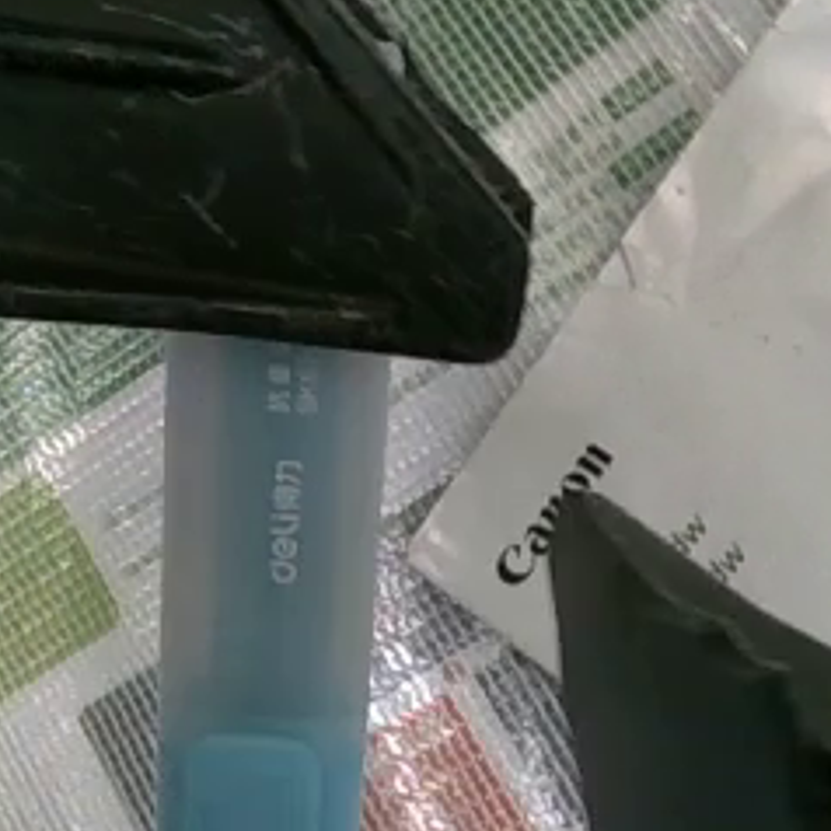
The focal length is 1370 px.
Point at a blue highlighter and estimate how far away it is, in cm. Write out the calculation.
Pixel: (260, 560)
Edges: (161, 693), (367, 697)
Size in pixels = sqrt((367 - 161)^2 + (697 - 693)^2) = 206 px
Real size: about 2.1 cm
Distance = focal length * real size / size in pixels = 1370 * 2.1 / 206 = 14.0 cm
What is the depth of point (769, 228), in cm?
23.5
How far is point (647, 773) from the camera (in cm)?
10.7
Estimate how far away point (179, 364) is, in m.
0.137
